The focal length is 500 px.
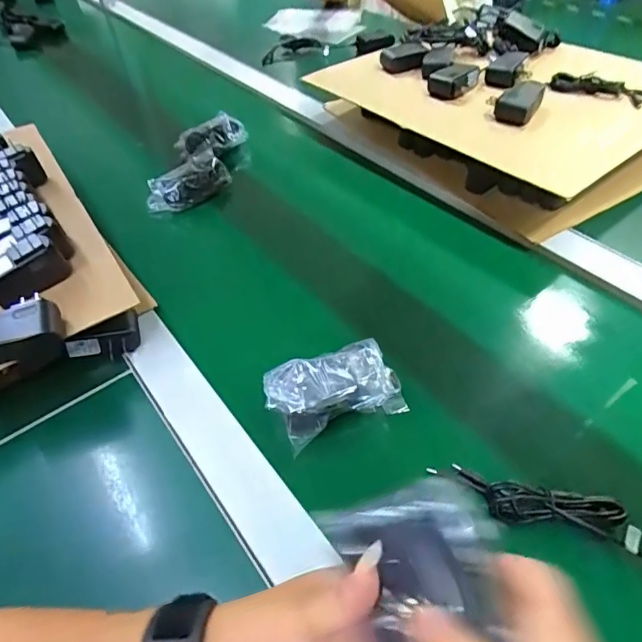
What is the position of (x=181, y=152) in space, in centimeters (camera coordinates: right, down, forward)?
(-22.8, -27.5, 82.2)

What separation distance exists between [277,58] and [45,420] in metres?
0.862

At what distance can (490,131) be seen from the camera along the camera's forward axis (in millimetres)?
633

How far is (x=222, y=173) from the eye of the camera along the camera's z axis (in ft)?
2.394

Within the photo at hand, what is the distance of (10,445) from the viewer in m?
0.476

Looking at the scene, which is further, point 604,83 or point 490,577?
point 604,83

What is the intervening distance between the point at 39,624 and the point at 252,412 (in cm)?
65.3

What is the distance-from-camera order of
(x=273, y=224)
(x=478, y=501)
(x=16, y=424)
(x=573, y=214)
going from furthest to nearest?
(x=273, y=224) → (x=573, y=214) → (x=16, y=424) → (x=478, y=501)

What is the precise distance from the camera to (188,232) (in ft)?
2.655

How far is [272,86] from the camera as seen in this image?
1.095 meters

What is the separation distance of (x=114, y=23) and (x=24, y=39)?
0.278 m

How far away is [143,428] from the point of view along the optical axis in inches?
19.99

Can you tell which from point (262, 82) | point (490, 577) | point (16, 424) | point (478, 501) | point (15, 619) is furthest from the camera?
point (262, 82)

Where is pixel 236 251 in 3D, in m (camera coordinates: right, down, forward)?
(-0.136, -0.111, 0.805)

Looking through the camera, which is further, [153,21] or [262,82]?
[153,21]

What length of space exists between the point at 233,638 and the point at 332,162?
743 mm

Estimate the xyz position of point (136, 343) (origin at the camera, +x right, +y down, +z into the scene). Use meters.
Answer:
(-0.191, 0.023, 0.522)

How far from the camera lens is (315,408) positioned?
435mm

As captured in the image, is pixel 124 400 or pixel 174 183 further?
pixel 174 183

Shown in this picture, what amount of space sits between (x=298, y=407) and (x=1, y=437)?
0.283 m

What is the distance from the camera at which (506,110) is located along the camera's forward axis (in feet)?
2.129

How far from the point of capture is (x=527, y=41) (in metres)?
0.793

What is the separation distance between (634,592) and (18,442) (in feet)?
1.769
